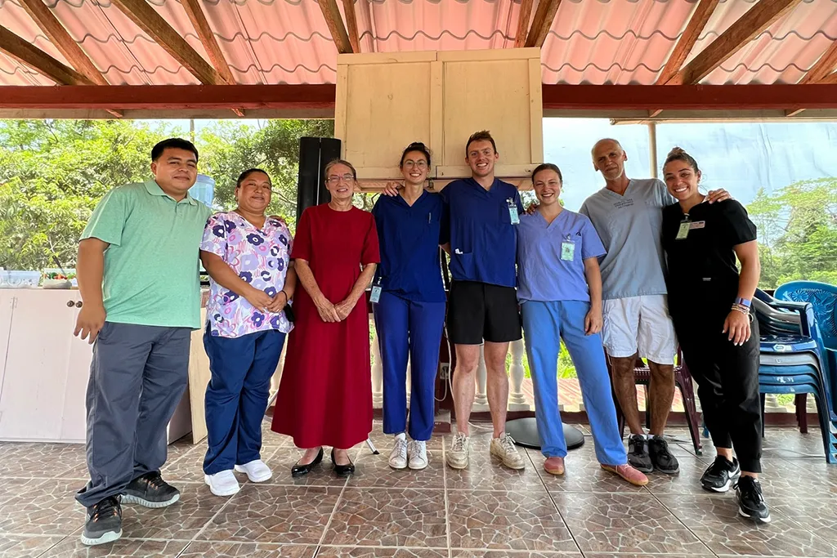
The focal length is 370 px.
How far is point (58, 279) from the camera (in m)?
2.537
